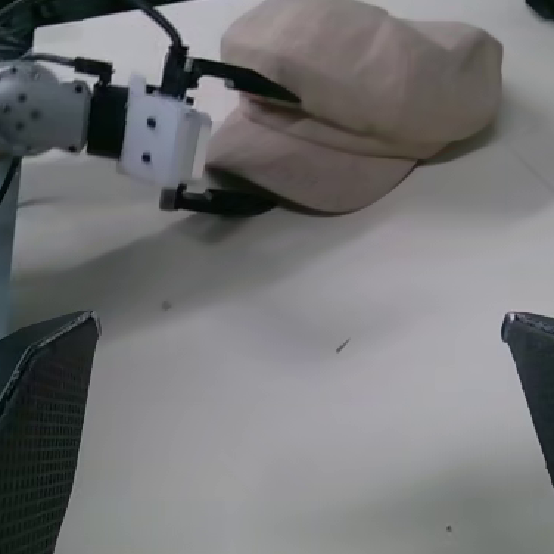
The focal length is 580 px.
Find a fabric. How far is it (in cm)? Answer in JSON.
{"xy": [391, 87], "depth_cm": 40.2}
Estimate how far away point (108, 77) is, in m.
0.379
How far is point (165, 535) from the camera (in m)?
0.260
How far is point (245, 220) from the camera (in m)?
0.425
